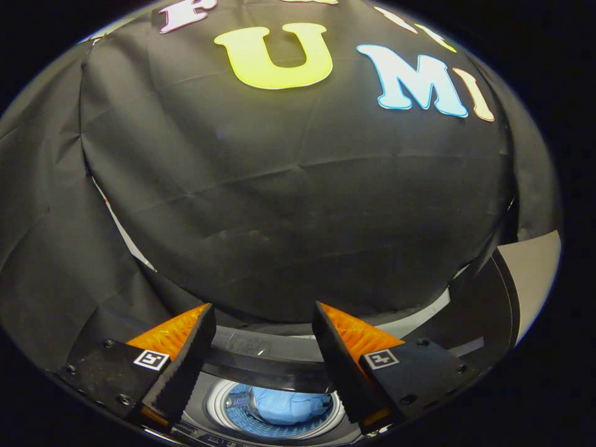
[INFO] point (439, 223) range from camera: 66 cm
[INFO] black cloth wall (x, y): (269, 198)
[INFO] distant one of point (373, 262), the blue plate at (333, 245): Not in the image
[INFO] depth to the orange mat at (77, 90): Not in frame
